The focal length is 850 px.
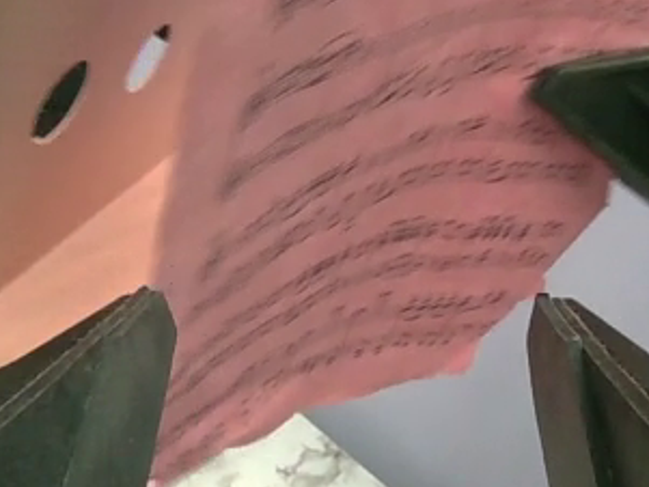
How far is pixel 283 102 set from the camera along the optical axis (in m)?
0.212

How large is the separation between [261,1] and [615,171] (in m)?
0.156

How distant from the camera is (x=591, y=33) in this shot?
10.29 inches

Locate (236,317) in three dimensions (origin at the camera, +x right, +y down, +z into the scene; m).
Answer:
(-0.025, 0.022, 0.251)

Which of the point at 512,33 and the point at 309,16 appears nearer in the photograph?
the point at 309,16

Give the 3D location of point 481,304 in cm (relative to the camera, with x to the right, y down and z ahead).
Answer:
(6.0, 2.3, 32.0)

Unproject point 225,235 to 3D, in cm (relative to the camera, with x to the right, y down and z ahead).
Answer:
(-2.6, -0.2, 22.6)

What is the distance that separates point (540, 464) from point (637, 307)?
217mm

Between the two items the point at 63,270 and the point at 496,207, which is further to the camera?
the point at 496,207

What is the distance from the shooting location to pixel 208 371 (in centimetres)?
25.5

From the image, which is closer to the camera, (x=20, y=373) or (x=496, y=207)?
(x=20, y=373)

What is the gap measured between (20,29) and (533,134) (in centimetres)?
18.1

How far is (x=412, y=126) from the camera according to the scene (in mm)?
249

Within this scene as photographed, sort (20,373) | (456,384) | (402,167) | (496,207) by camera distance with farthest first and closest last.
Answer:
(456,384) → (496,207) → (402,167) → (20,373)

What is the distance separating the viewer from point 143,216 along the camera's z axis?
0.266 meters

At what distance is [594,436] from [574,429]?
0.011 metres

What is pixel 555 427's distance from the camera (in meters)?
0.133

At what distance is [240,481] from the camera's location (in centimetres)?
82.8

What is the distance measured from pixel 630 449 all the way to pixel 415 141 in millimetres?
173

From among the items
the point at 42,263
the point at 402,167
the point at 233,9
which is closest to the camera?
the point at 233,9

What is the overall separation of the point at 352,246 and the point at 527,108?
73mm

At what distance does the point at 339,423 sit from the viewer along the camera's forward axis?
37.50 inches

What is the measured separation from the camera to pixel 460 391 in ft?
2.931
